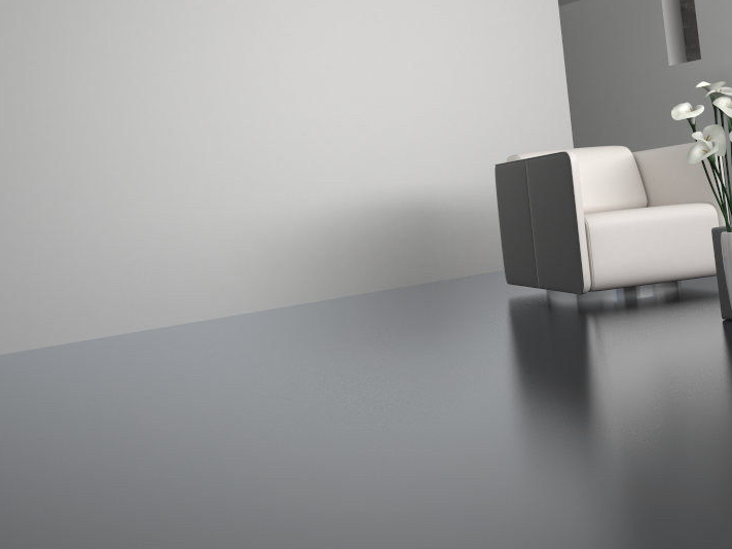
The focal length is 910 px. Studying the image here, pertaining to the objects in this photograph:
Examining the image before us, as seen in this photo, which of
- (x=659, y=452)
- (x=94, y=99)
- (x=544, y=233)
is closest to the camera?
(x=659, y=452)

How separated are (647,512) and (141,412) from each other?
155 cm

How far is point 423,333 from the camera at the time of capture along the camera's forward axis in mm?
3515

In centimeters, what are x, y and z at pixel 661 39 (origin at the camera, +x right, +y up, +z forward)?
(255, 200, 749)

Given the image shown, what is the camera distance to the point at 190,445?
212 centimetres

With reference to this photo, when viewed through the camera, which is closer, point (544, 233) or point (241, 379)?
point (241, 379)

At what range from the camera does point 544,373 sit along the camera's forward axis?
2.51 meters

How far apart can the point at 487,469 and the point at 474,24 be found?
4830 millimetres

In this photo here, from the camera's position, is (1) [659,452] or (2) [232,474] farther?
(2) [232,474]

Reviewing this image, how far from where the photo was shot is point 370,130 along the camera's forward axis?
216 inches

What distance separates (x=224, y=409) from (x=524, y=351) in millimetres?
968

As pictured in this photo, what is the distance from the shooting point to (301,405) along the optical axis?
7.96 feet

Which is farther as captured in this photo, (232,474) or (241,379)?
(241,379)

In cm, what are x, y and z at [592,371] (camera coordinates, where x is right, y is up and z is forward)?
(61, -26, 246)

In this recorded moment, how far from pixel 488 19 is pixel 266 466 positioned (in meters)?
4.87

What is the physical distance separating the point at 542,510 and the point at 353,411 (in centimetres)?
89

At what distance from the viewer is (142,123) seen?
459 centimetres

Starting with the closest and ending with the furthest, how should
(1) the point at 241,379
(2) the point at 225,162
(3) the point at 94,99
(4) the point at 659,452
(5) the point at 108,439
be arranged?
1. (4) the point at 659,452
2. (5) the point at 108,439
3. (1) the point at 241,379
4. (3) the point at 94,99
5. (2) the point at 225,162

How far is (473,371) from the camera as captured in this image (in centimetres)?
264

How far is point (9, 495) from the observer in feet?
6.17

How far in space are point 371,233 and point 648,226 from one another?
2.01m

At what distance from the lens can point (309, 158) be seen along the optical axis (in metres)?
5.21

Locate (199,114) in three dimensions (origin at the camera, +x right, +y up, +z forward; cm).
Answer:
(-88, 84, 478)
